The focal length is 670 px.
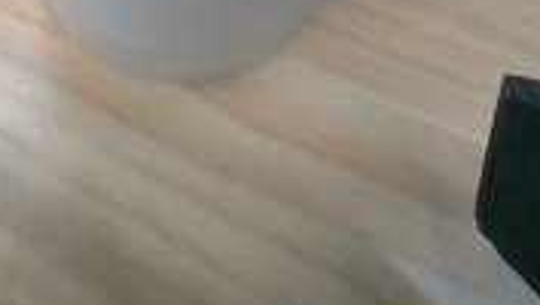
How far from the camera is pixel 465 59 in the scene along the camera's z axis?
146 millimetres

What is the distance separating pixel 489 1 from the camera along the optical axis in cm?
15.5

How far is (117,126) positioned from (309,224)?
0.132ft

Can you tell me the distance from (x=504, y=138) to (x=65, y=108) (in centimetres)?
7.8

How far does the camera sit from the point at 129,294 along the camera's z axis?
11.1cm

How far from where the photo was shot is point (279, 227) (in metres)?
0.121

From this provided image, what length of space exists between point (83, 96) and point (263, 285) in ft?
0.165

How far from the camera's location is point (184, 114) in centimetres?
13.0

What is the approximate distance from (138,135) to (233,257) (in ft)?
0.096

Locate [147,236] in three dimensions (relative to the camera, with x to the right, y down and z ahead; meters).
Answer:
(-0.022, 0.015, 0.117)

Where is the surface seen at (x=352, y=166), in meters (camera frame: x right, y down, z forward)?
(0.015, 0.002, 0.130)

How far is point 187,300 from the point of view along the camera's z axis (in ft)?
0.370

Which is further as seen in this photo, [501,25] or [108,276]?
[501,25]

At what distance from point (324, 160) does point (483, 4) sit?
5.6 cm

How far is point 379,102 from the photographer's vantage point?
13.8cm

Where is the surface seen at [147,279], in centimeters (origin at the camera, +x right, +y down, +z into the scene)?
(-2.1, 2.1, 11.3)

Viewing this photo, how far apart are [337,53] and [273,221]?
0.041 metres

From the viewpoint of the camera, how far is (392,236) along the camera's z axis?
4.88 inches

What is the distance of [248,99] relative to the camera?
0.440ft

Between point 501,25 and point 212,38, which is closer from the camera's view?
point 212,38
